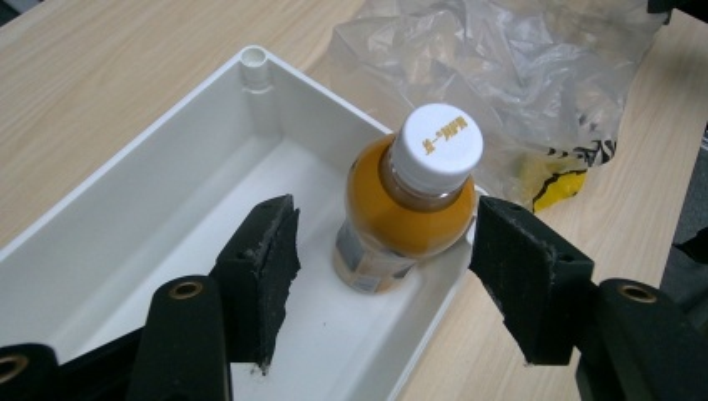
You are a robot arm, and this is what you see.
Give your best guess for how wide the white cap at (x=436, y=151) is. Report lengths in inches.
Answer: Approximately 1.1 inches.
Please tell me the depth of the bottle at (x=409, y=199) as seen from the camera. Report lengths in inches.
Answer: That's 5.5 inches.
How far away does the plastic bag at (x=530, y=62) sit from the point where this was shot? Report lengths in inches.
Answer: Around 10.8 inches.
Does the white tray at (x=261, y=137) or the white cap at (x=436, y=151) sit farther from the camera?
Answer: It's the white tray.
